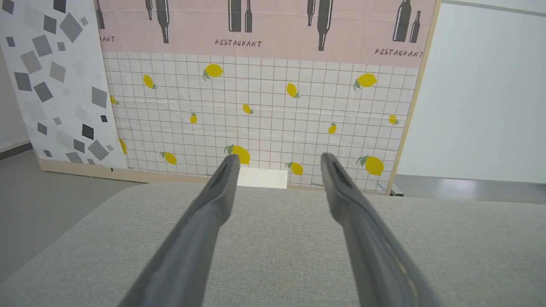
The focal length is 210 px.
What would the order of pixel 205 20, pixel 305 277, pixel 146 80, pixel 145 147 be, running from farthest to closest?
pixel 145 147 > pixel 146 80 > pixel 205 20 > pixel 305 277

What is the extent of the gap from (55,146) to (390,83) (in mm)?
1627

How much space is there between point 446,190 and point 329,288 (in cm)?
119.7

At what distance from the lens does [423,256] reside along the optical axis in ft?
0.91

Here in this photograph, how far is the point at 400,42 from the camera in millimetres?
750

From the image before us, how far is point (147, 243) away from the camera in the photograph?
287 mm

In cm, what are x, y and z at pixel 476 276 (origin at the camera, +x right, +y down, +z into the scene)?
(26.0, 16.6, 24.7)

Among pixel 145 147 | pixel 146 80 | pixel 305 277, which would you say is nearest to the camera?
pixel 305 277

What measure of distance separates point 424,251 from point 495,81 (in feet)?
3.72

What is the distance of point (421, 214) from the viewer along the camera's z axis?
1.207 ft

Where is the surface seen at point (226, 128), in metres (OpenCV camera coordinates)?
(-0.195, -0.078, 0.926)

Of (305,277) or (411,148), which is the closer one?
(305,277)

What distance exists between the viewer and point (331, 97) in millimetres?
841

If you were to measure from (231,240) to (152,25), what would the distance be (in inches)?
34.60

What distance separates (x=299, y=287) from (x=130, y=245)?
0.23 meters

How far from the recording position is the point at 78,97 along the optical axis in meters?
0.93

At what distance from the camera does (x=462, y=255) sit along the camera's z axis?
0.28 metres

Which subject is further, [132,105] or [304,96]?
[132,105]

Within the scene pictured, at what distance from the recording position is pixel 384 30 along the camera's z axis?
74.2cm

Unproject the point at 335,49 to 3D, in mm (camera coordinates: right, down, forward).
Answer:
(242, -359, 778)

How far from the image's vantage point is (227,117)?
90.6 centimetres

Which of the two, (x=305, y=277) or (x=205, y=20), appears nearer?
(x=305, y=277)

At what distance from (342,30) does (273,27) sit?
9.92 inches
